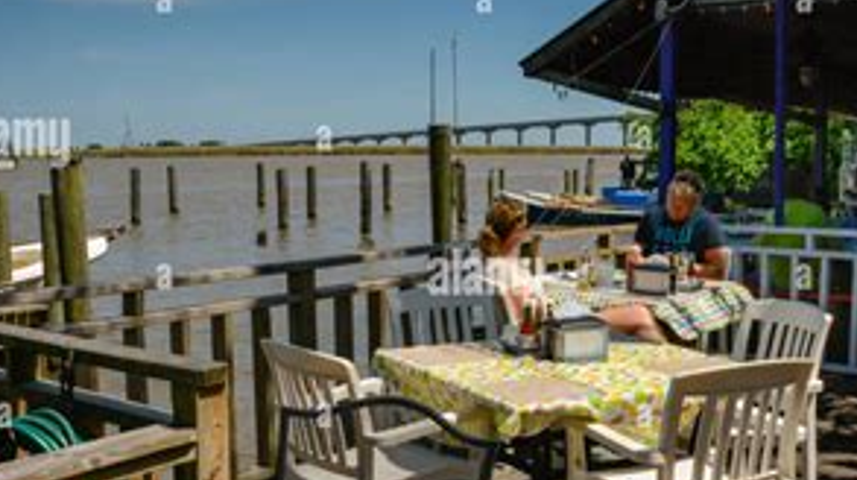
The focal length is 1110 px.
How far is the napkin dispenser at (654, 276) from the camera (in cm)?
610.2
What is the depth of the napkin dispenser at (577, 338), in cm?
456.6
